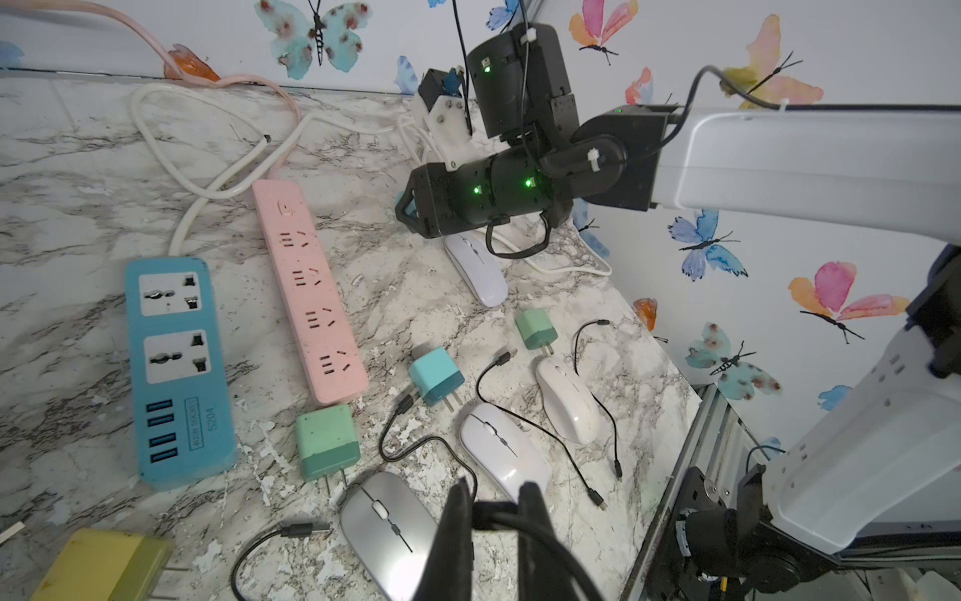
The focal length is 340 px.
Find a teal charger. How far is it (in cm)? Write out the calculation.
Location: (435, 374)
Edge pixels: (424, 355), (448, 394)
Apparent size = √((448 - 424)² + (394 - 355)²) = 46 px
True size ≈ 4.4 cm
Distance = focal length · true size / apparent size = 340 · 4.4 / 46 = 32.5 cm
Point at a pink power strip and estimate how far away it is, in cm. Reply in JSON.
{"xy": [335, 370], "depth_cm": 29.4}
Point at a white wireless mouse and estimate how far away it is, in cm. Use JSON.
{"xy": [478, 266], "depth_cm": 46.1}
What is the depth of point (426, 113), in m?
0.33
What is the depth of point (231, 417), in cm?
23.9
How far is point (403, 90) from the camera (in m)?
0.62
